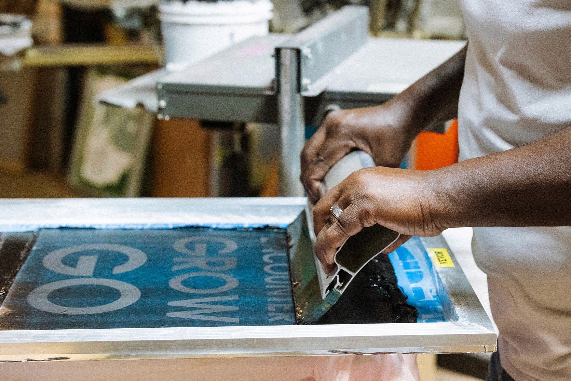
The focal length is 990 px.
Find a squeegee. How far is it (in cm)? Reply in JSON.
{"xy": [344, 255], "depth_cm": 105.2}
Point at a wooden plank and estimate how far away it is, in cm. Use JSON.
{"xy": [91, 55], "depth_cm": 274.0}
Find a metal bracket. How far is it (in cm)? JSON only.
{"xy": [326, 46], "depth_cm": 157.3}
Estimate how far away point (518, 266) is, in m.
1.094
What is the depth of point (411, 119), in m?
1.236
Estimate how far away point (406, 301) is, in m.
1.104
